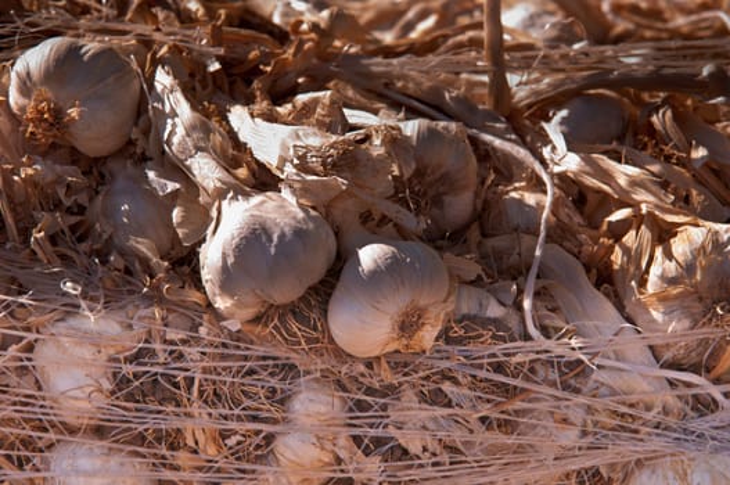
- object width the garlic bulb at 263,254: 53 mm
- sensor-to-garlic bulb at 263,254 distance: 501 mm
